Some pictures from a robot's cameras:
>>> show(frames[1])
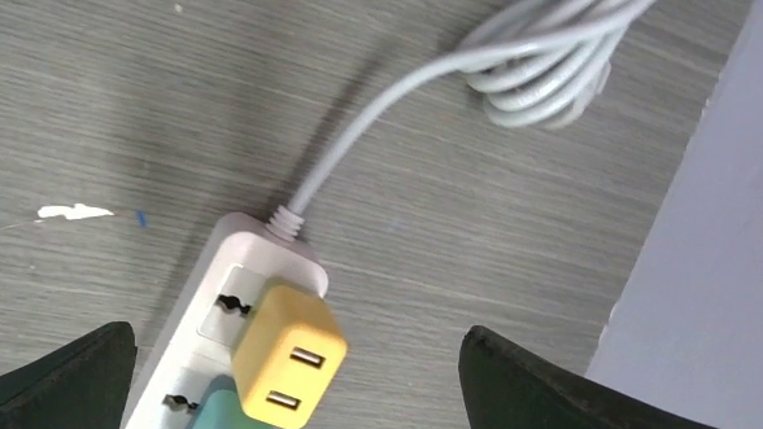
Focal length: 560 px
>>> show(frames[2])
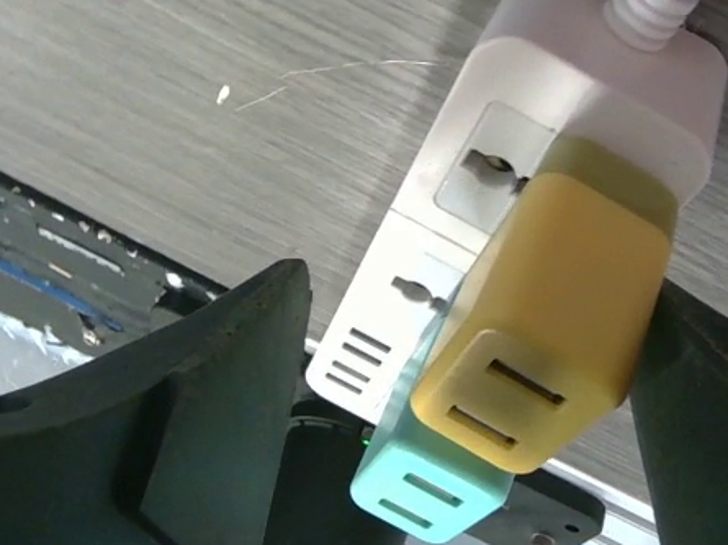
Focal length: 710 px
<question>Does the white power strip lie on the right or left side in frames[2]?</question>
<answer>right</answer>
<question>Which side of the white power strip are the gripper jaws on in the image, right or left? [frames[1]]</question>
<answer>right</answer>
